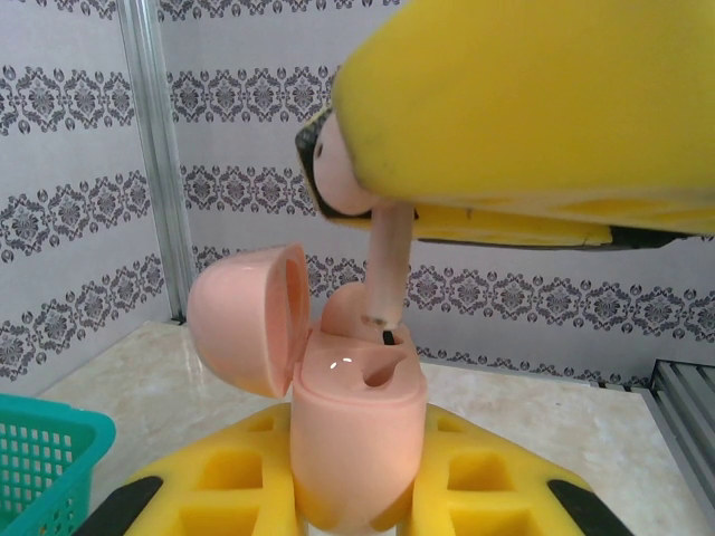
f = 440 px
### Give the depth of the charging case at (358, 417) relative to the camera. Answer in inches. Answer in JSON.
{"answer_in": 2.2}

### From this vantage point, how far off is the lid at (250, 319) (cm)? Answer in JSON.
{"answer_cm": 6.1}

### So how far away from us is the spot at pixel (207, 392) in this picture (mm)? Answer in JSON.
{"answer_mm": 534}

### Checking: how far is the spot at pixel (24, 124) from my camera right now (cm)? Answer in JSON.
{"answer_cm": 49.0}

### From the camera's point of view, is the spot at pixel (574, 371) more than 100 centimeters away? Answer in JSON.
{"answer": false}

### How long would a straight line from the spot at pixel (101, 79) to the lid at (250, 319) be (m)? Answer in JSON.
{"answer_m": 0.660}

